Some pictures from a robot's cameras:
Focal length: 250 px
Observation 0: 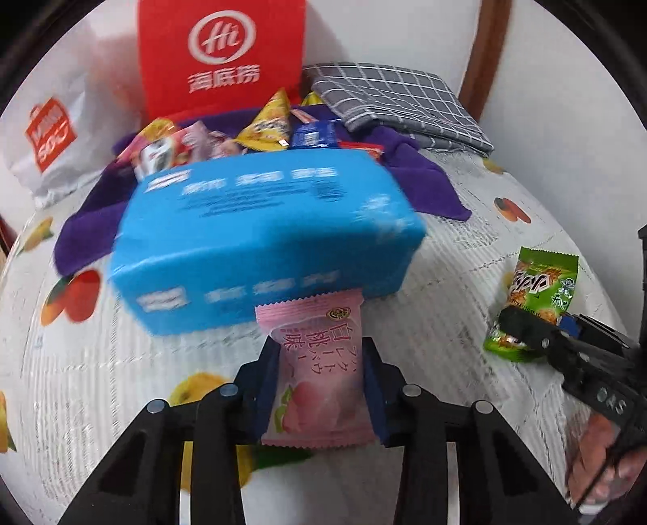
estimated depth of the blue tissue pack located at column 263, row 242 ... 10 centimetres
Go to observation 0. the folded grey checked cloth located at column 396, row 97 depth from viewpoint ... 33 centimetres
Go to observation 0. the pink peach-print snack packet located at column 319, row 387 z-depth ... 10 centimetres
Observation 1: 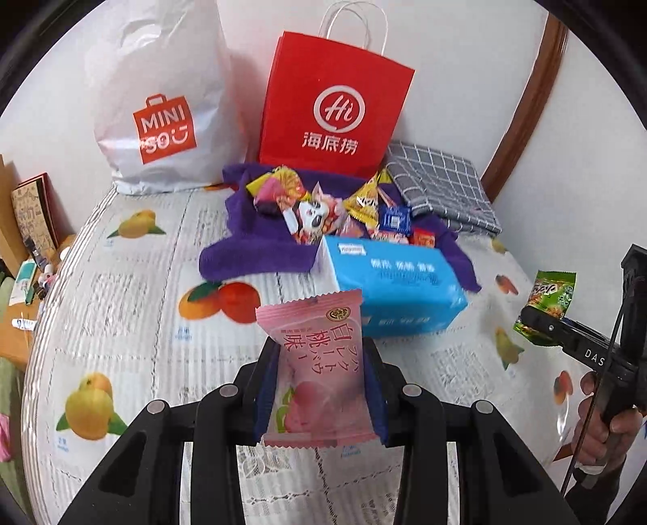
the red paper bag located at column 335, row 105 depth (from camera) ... 32 centimetres
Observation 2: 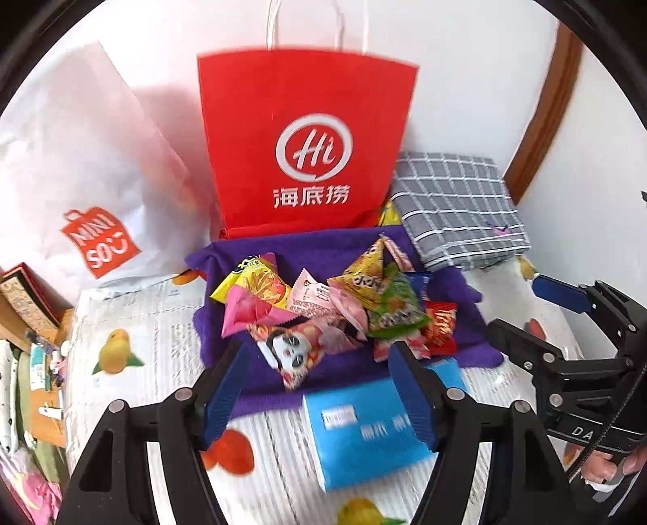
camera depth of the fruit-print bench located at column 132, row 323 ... 26 centimetres
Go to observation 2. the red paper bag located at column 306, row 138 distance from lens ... 23 centimetres
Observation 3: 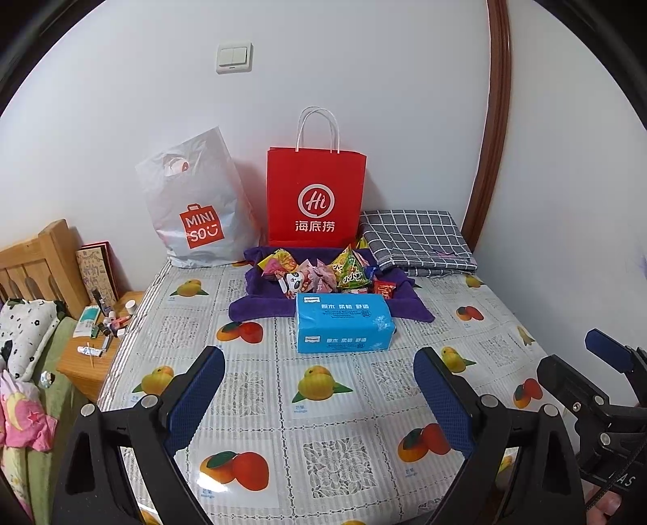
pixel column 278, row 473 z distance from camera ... 22 centimetres
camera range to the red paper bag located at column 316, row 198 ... 55 centimetres
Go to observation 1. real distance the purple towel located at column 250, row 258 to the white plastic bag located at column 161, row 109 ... 25 centimetres
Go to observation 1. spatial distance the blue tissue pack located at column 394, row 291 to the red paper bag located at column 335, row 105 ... 31 centimetres
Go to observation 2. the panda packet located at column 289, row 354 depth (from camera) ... 21 centimetres
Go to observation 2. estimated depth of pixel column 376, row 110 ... 22 centimetres
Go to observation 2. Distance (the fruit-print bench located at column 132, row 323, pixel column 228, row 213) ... 19 centimetres
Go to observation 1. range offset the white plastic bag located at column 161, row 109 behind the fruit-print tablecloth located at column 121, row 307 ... 4 centimetres
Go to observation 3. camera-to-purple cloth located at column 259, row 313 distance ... 44 centimetres
